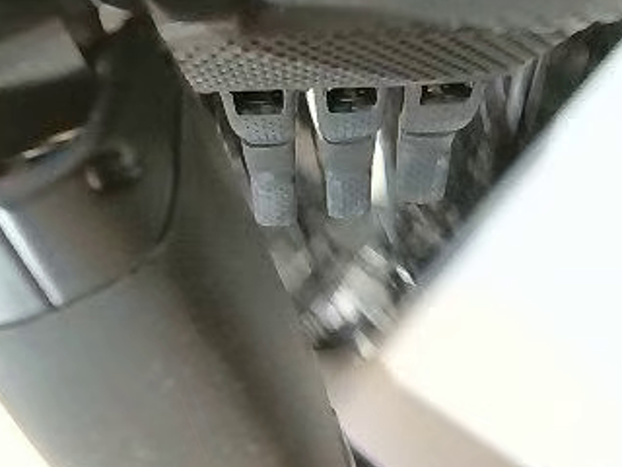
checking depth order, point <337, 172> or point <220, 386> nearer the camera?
point <220, 386>

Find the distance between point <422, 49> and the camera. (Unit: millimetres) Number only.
78

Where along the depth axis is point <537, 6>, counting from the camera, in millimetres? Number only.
69

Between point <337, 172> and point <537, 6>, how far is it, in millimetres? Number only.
96

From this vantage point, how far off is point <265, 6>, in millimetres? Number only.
65

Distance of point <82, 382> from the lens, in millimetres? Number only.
63

